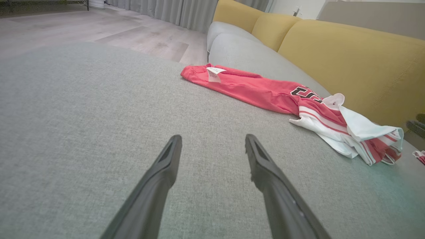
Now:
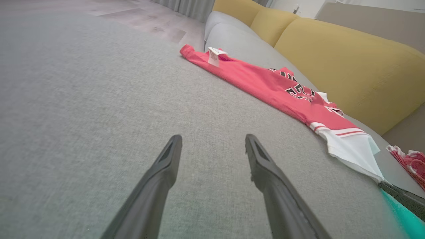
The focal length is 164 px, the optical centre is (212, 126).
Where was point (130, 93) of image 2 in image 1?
[139, 129]
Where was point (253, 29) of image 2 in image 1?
[255, 35]
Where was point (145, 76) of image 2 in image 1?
[153, 107]
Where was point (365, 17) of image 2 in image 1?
[369, 13]
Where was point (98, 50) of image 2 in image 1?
[105, 84]
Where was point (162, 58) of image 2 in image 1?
[169, 84]
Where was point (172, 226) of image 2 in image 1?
out of view
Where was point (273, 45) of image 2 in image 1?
[277, 50]
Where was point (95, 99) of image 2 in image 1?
[103, 142]
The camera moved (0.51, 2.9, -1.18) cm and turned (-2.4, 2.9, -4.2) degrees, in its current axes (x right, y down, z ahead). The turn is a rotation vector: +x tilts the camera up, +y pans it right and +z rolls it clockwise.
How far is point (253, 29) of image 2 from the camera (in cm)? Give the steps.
Match in image 1: (255, 35)
Lens distortion: small
Corrected for the turn = (255, 35) rotated by (2.4, -2.9, 4.2) degrees = (254, 30)
Disparity in x = 254 - 253 = 1 px, too small to triangulate
Estimated depth ≈ 229.7 cm
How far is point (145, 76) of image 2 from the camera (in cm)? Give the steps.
Match in image 1: (153, 107)
Lens distortion: small
Corrected for the turn = (153, 107) rotated by (2.4, -2.9, 4.2) degrees = (145, 95)
Disparity in y = 95 - 76 = 19 px
Pixels from centre = 95 - 126 = -31 px
Depth = (focal length · move down - pixels from centre · move ahead) / disparity = (164 · 2.9 - (-31) · (-1.18)) / 19 = (475.6 - 36.58) / 19 = 439.02 / 19 = 23.1 cm
